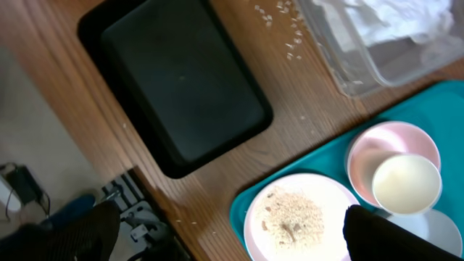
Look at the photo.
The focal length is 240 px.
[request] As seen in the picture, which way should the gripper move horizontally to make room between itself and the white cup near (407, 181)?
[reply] left
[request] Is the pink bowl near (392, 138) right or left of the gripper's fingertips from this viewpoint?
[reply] right
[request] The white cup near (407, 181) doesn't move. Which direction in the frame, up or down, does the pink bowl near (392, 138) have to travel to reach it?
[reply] down
